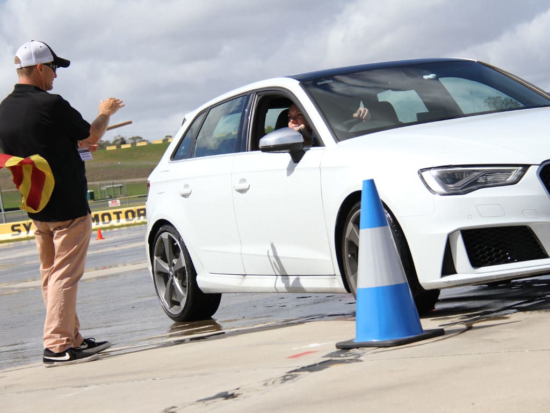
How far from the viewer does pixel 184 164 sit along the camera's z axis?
14867 mm

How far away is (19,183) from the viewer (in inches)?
464

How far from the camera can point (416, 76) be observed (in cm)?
1306

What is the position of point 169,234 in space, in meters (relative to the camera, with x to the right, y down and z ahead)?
(-0.86, 0.23, 14.97)

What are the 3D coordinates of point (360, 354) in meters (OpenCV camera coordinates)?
(0.40, 0.70, 8.66)

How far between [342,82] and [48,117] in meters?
2.16

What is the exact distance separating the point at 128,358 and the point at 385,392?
15.4 ft

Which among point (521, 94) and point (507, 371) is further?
point (521, 94)

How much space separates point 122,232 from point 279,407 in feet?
196

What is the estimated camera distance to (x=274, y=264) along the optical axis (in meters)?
12.7

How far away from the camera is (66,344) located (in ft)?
38.9

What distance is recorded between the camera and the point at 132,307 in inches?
724

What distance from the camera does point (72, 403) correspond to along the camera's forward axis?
8.45 m

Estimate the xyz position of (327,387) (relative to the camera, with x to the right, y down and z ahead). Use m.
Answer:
(0.21, 0.73, 7.32)

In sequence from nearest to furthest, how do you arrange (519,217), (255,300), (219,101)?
(519,217) < (219,101) < (255,300)

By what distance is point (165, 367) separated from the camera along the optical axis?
32.8 ft

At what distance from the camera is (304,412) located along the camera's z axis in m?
6.61

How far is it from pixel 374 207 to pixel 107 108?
3591 millimetres

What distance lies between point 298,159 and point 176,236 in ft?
10.1

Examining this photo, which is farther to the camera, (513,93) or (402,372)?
(513,93)

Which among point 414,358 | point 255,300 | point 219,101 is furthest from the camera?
point 255,300

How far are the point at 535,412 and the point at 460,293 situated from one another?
8.89m
